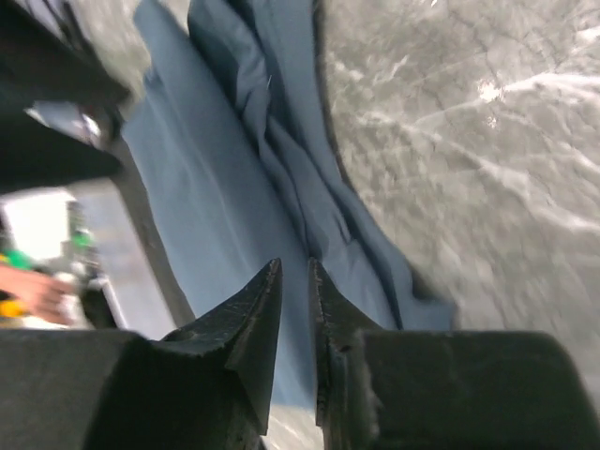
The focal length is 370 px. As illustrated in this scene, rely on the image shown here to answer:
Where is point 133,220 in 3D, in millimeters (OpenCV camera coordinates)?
(-245, -3, 517)

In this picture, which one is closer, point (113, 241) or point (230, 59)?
point (230, 59)

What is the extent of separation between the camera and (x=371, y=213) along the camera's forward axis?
18.7 centimetres

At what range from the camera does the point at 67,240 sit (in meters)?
1.034

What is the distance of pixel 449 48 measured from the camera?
0.448ft

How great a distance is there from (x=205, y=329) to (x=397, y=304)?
12.4cm

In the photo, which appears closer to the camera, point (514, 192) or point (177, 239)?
point (514, 192)

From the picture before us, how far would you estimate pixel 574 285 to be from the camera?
12.6cm

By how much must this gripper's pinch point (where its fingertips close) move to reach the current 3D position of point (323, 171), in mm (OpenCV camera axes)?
(14, -47, 53)

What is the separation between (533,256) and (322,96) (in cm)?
12.3

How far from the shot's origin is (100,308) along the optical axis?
112.7cm

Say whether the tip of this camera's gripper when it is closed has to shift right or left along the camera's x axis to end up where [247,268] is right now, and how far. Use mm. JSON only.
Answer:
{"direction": "left", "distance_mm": 31}

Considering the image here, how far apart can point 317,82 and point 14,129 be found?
0.502 ft

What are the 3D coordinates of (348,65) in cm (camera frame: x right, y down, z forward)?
(1.9, -7.5, 17.4)

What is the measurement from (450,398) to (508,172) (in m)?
0.124

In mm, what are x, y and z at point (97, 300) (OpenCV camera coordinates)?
(-647, 239, 1128)

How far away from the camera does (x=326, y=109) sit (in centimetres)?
19.2

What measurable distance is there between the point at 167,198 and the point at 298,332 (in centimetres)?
15.0

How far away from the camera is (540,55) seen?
116 mm

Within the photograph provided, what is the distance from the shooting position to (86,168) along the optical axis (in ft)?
0.618

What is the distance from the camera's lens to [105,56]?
439mm

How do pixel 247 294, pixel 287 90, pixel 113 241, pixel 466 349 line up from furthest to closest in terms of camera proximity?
pixel 113 241 → pixel 287 90 → pixel 247 294 → pixel 466 349

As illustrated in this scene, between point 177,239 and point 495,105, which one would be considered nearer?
point 495,105

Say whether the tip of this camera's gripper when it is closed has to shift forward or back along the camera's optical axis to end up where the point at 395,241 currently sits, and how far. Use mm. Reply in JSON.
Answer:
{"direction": "forward", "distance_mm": 31}

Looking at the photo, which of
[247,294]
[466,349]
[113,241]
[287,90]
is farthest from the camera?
[113,241]

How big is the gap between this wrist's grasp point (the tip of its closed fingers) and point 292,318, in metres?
0.079

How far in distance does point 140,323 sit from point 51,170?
56.7 centimetres
